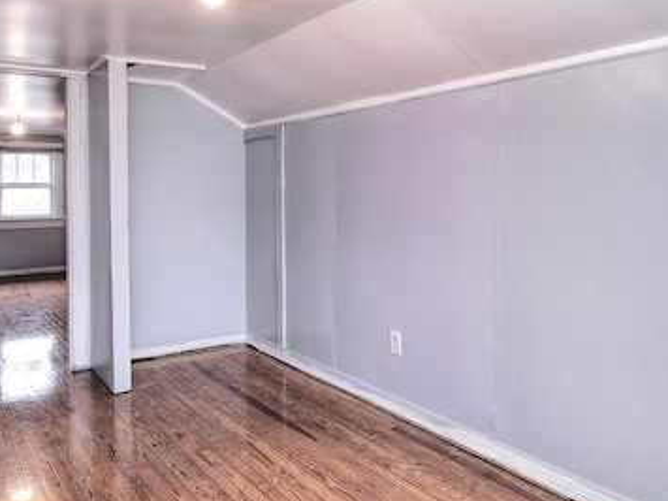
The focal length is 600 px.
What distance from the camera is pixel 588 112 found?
2.59 meters

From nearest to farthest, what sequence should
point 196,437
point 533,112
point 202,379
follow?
point 533,112
point 196,437
point 202,379

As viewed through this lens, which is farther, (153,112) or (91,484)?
(153,112)

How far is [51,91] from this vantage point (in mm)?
5358

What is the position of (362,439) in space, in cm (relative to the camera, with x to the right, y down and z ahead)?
(15, 104, 343)

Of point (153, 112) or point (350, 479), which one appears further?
point (153, 112)

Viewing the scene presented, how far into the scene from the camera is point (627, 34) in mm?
2335

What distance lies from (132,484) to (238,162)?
3.08 m

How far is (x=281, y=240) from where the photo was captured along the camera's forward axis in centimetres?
488

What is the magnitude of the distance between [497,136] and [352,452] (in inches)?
71.4

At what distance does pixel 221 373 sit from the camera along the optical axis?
460 centimetres

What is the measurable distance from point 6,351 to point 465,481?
13.8 ft

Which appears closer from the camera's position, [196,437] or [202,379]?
[196,437]

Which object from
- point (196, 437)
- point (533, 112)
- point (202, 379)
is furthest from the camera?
point (202, 379)

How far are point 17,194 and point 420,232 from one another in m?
7.90

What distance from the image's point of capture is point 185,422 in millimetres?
3656

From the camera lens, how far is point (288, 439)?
3.42 metres

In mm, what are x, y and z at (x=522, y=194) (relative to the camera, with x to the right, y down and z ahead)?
(910, -276, 2903)

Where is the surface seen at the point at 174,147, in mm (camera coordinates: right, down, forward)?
(-1363, -880, 4978)

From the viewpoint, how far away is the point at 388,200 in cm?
376

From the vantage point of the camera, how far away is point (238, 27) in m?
3.30

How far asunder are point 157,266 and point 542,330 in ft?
10.7

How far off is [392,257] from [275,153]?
1.62m
